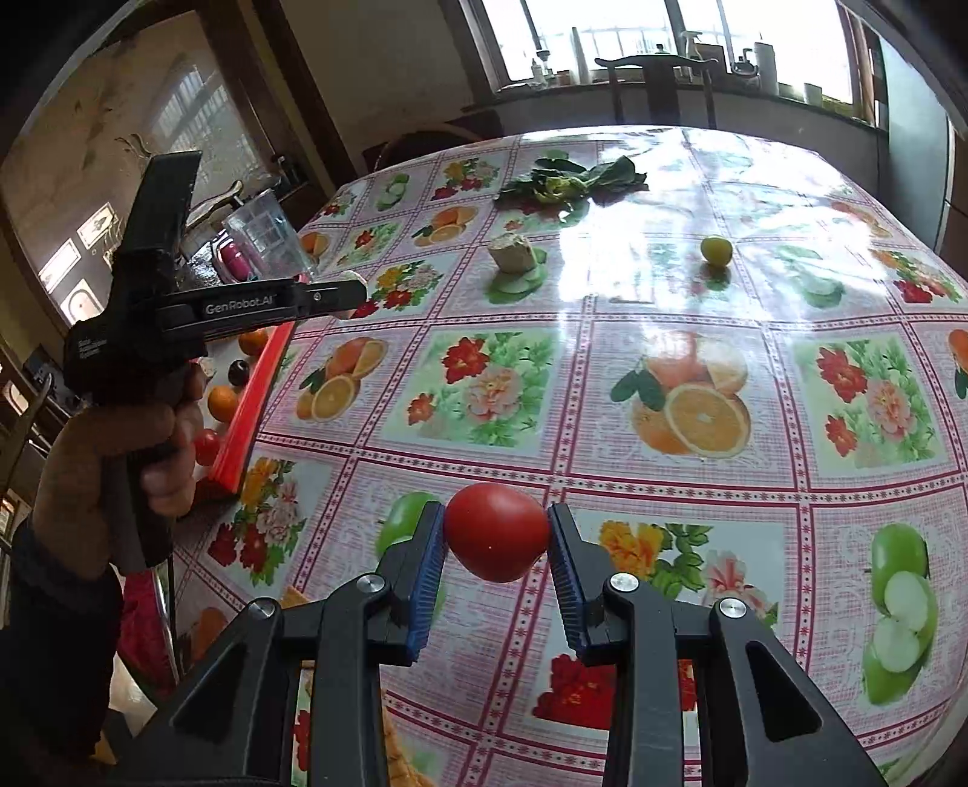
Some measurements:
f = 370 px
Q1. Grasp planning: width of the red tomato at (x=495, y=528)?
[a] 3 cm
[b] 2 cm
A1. a

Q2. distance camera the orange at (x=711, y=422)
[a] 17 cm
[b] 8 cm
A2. a

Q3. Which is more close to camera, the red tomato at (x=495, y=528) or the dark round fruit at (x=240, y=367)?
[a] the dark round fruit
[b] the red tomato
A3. b

